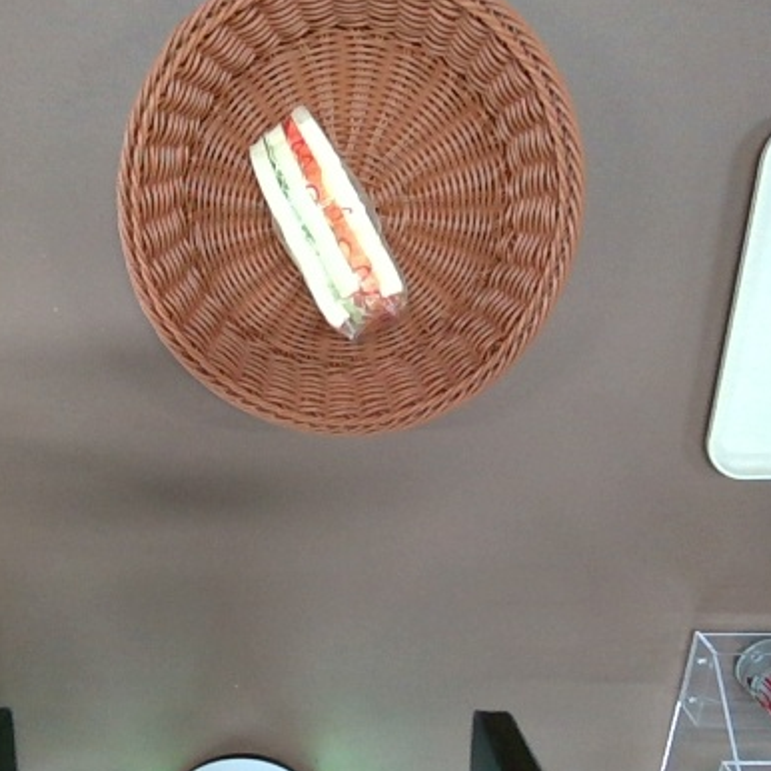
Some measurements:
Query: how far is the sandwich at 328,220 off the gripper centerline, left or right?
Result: For the sandwich at 328,220: 2.7 cm to the right.
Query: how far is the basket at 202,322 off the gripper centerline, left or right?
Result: For the basket at 202,322: 5.8 cm to the left.
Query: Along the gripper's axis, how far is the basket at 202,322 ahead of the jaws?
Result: 39.5 cm in the pointing direction.
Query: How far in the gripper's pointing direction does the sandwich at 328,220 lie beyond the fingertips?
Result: About 32.0 cm, forward only.
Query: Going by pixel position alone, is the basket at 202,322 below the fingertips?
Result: No.
